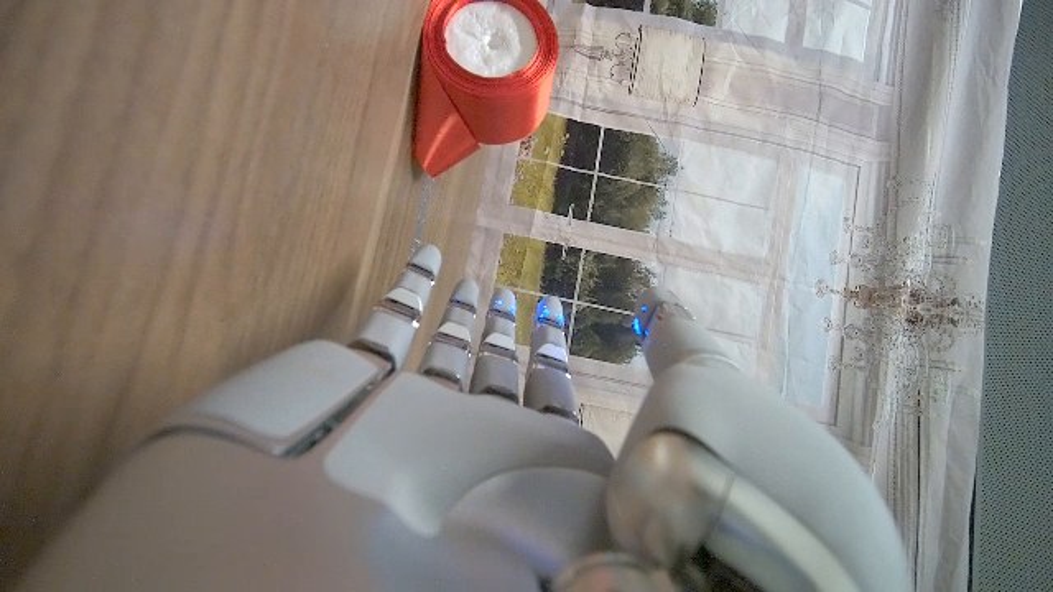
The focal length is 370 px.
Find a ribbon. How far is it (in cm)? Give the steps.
Pixel: (477, 109)
Endpoints: (419, 82), (551, 93)
Size in pixels = √((551 - 419)² + (93 - 82)²) = 132 px
Real size ≈ 8.5 cm
Depth = focal length · real size / size in pixels = 370 · 8.5 / 132 = 23.8 cm
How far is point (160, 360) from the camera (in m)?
0.099
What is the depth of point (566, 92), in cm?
59.3
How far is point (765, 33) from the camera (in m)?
0.610
